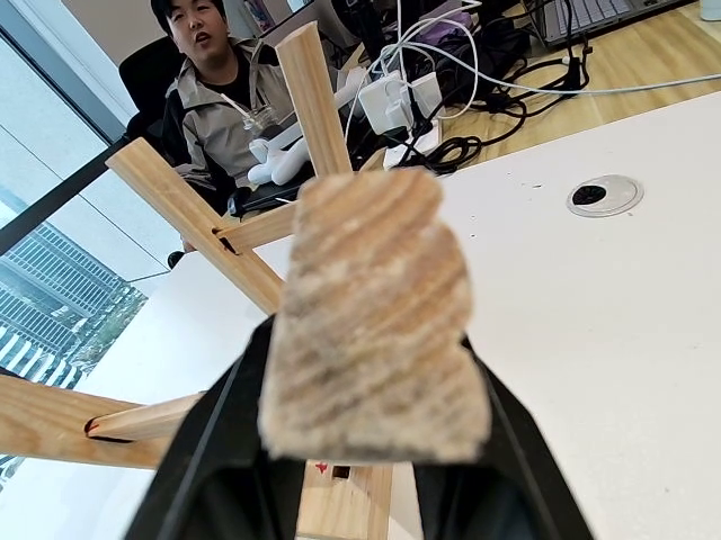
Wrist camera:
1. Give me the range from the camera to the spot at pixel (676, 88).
about 33.4 cm
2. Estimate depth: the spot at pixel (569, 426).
about 19.5 cm
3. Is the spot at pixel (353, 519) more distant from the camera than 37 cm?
no
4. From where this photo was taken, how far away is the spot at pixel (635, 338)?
about 20.8 cm
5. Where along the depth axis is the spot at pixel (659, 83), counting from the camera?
about 35.2 cm
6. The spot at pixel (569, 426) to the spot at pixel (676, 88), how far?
about 36.8 cm
